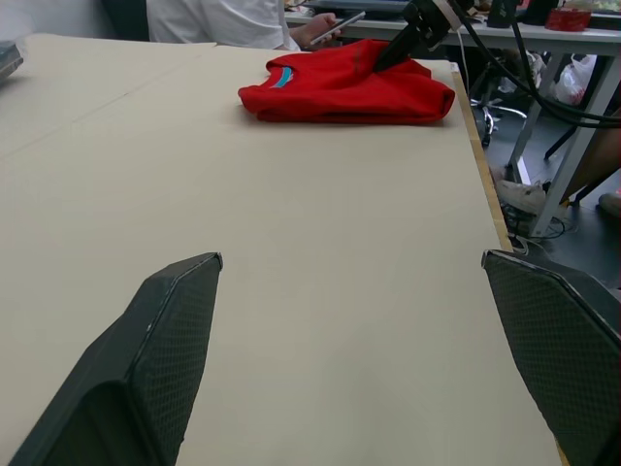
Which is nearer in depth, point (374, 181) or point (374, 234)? point (374, 234)
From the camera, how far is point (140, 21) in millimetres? 955
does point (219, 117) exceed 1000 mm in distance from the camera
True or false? false
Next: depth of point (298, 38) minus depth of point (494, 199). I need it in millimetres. 767
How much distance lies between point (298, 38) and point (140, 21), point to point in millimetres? 410
